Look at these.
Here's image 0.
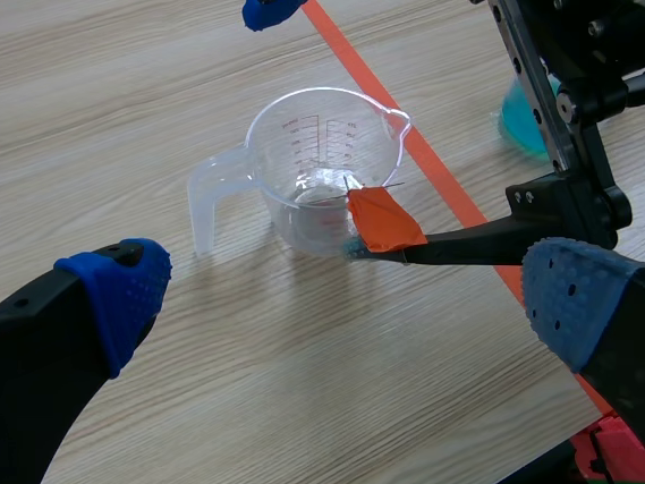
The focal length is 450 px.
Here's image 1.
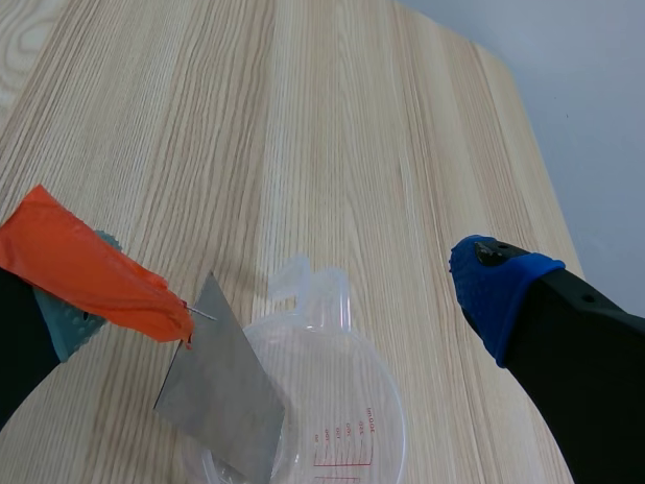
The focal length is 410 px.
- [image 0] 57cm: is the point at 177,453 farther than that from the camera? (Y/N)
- N
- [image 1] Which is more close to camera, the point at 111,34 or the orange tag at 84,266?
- the orange tag at 84,266
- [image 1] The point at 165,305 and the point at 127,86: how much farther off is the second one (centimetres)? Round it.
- 21cm
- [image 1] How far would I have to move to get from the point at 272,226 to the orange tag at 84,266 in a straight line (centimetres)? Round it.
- 23cm
